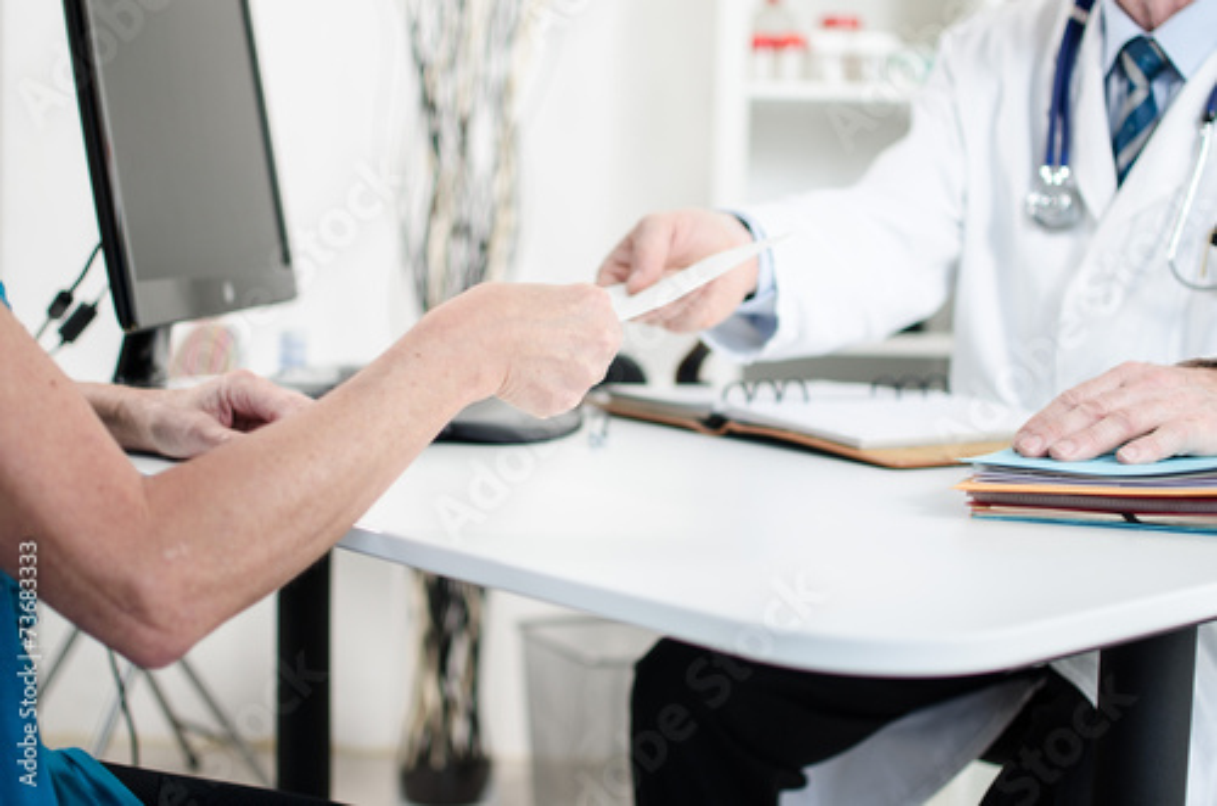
I'm trying to tell which is farther from the camera, the blue necktie or the spiral-bound notebook.
(A) the spiral-bound notebook
(B) the blue necktie
Answer: B
From where this photo was taken, how far away is the point at (1125, 54)?
(A) 463 cm
(B) 200 cm
(C) 305 cm
(D) 132 cm
Answer: B
Can you tell how far the point at (20, 93) is from the camera?
(A) 175 cm
(B) 110 cm
(C) 278 cm
(D) 70 cm
Answer: C
Could you estimate how far the point at (500, 183) is from the camera?
(A) 285 cm
(B) 192 cm
Answer: A
